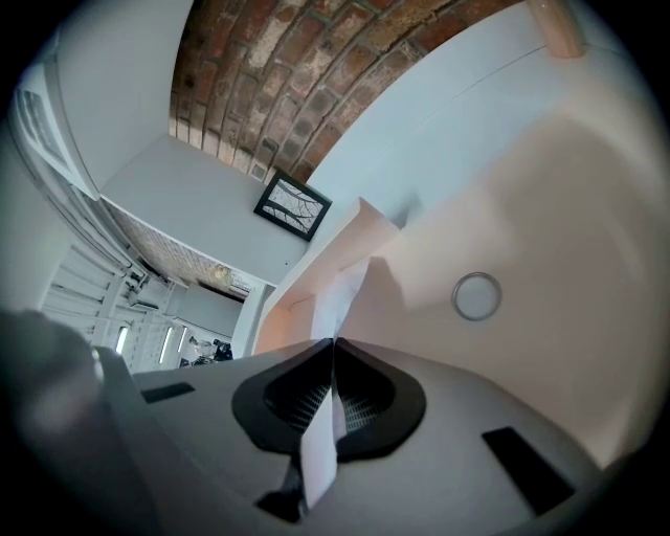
(1) Find the depth of the spot at pixel (336, 131). Answer in millimeters.
Solution: Approximately 299 mm.
(2) What's the range from the camera to the spot at pixel (262, 222), in millimeters?
Solution: About 339 mm.
(3) What distance is the spot at pixel (216, 297) from the camera at, in millimeters?
Solution: Roughly 1849 mm.
(4) Tell me how far into the scene the spot at pixel (455, 152) sits, measured from the camera. Answer in millimeters.
Solution: Close to 121 mm.
(5) Can you tell me whether the spot at pixel (449, 332) or the spot at pixel (311, 205) is closer to the camera?
Solution: Pretty sure it's the spot at pixel (449, 332).
